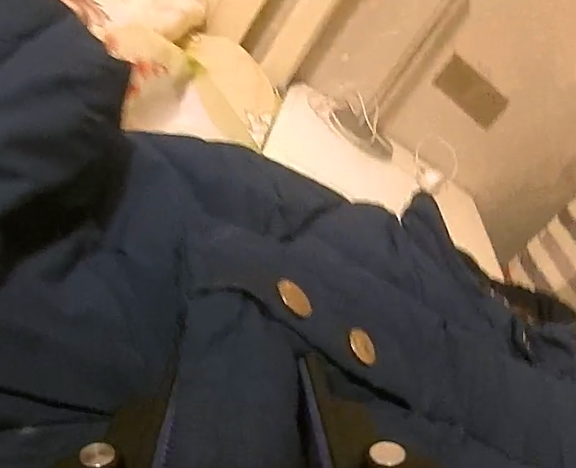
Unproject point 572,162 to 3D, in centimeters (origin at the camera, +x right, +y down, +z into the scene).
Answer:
(71.0, -18.5, 96.4)

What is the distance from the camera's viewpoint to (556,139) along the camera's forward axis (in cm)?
94.2

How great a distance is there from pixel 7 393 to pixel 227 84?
691 mm

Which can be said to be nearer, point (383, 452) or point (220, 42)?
point (383, 452)

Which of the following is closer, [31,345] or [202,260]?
[31,345]

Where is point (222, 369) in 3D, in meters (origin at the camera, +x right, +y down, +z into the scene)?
(-0.017, 0.035, 0.113)

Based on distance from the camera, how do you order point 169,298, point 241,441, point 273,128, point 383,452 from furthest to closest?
point 273,128, point 169,298, point 241,441, point 383,452

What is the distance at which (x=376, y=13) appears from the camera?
85.4 centimetres

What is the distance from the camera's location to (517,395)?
186mm

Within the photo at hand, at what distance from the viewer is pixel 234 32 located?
0.869 m

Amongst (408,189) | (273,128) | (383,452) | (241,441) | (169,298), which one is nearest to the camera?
(383,452)

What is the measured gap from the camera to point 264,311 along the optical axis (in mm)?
132

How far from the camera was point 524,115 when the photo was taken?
0.928 meters

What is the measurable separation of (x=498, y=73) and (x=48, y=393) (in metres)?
1.030

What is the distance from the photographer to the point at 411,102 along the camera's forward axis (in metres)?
0.955

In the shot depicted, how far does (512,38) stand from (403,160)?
37.7cm

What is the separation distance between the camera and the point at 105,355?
0.108m

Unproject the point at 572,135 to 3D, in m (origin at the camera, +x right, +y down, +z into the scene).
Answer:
(0.691, -0.243, 0.928)

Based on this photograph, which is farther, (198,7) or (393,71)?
(393,71)

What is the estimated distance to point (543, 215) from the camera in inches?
41.71

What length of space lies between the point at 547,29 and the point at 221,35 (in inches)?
27.86

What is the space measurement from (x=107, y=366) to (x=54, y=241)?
0.133 feet

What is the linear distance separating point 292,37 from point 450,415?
0.836m
